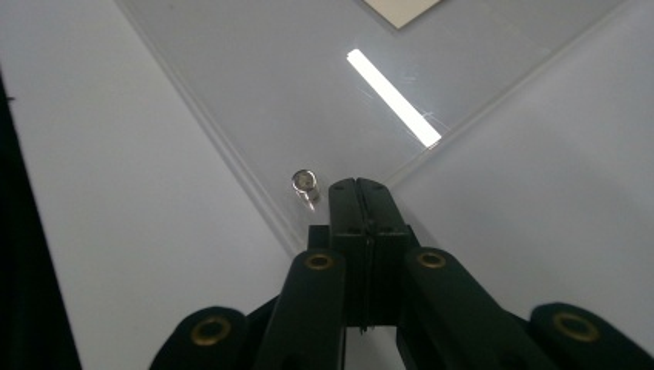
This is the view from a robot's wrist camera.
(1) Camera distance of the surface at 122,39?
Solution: 176mm
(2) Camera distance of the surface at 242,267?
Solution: 129mm
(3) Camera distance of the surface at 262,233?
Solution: 121mm
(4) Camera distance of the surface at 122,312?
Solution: 126mm
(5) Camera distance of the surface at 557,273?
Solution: 117mm
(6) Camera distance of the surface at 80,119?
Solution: 156mm
